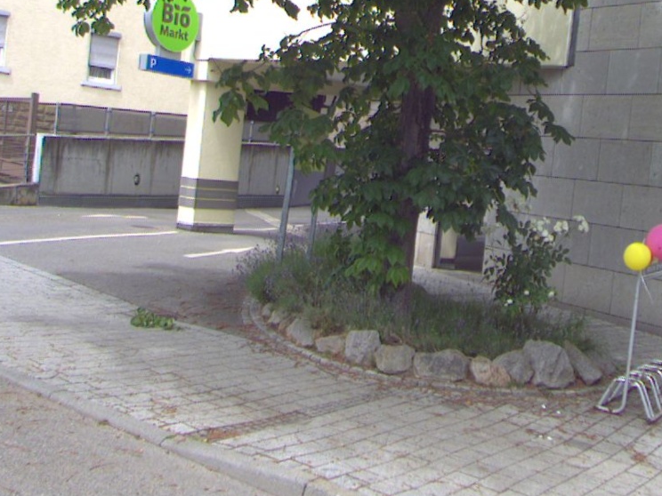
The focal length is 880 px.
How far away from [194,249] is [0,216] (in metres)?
3.38

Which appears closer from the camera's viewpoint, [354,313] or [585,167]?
[354,313]

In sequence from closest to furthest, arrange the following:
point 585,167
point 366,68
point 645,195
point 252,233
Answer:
point 366,68
point 645,195
point 585,167
point 252,233

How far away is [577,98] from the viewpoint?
35.4ft

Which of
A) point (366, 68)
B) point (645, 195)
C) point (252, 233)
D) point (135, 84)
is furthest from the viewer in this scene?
point (135, 84)

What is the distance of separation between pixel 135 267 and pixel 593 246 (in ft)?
18.1

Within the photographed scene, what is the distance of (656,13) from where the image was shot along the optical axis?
982cm

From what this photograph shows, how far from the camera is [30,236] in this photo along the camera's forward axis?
39.9ft

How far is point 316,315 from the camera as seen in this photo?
763 cm

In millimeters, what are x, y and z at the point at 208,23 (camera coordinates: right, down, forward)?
(-2113, -3754, 15115)

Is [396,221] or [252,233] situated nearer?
[396,221]

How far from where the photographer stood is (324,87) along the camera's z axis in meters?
6.84

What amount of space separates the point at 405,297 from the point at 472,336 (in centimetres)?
67

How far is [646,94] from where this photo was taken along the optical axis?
9.94 metres

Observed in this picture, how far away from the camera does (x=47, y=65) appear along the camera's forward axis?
26.7 m

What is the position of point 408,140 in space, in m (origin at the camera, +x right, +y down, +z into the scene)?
(0.68, -0.89, 7.53)

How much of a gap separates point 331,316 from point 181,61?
28.6 ft

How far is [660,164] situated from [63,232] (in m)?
8.24

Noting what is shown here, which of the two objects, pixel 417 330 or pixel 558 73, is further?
pixel 558 73

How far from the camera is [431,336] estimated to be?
7228 millimetres

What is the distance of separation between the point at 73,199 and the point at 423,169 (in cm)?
1163

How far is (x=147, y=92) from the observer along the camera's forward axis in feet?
93.8

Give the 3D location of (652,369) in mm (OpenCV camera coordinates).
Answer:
(2943, 1062, 7972)
